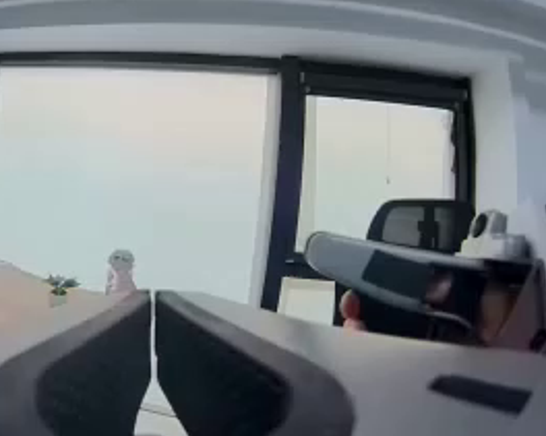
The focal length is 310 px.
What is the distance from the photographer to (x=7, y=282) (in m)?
0.82

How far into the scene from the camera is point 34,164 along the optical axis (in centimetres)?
125.7

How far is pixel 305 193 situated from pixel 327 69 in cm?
57.5

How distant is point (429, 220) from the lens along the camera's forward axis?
1065 mm

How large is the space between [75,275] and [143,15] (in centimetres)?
126.8

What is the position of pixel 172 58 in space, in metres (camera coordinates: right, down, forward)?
(-0.433, -0.740, 1.279)

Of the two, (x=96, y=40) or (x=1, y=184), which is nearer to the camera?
(x=96, y=40)

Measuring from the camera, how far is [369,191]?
150.3cm

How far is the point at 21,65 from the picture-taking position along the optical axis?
3.815 ft

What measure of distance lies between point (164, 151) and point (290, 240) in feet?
2.25

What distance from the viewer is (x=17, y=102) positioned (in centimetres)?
120.7

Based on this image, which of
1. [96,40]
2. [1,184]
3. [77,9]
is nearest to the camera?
[77,9]

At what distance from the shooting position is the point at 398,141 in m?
1.51

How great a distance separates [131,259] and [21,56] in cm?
131.6

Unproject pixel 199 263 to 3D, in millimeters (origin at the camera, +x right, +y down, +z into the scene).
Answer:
(-319, 213, 1422)

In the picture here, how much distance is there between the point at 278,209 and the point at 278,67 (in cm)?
64.9

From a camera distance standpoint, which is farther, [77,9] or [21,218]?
[21,218]

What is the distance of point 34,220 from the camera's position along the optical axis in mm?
1282

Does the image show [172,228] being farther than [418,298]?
Yes

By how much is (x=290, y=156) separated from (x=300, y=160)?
4.8 centimetres

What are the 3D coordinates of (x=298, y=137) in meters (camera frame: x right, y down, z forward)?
(0.121, -0.341, 1.374)

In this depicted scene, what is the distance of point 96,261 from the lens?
1350mm

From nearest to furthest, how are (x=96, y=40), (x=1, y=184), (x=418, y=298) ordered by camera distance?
1. (x=418, y=298)
2. (x=96, y=40)
3. (x=1, y=184)
